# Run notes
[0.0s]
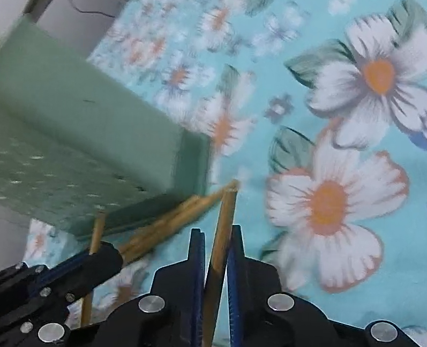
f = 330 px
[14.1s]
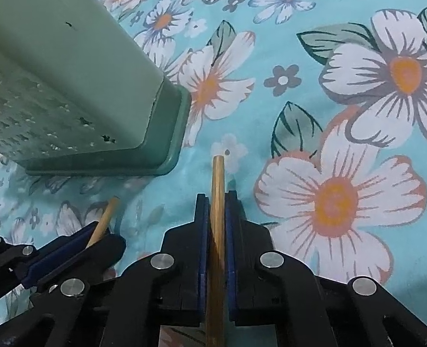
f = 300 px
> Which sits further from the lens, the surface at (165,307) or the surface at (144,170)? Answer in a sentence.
Comparing the surface at (144,170) with the surface at (165,307), the object at greater depth is the surface at (144,170).
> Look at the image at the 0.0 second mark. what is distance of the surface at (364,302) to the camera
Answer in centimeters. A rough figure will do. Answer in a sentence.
Along the camera's viewing axis, the surface at (364,302) is 10 centimetres out.
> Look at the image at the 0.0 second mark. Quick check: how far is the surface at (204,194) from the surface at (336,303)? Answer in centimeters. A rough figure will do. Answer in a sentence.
The straight-line distance between the surface at (204,194) and the surface at (336,303) is 11 centimetres.
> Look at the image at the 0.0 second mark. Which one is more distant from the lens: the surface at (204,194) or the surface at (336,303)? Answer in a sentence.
Given the surface at (204,194) and the surface at (336,303), the farther one from the lens is the surface at (204,194).
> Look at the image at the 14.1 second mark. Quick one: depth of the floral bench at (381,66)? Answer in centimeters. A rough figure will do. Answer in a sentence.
The distance from the camera to the floral bench at (381,66) is 11 centimetres.
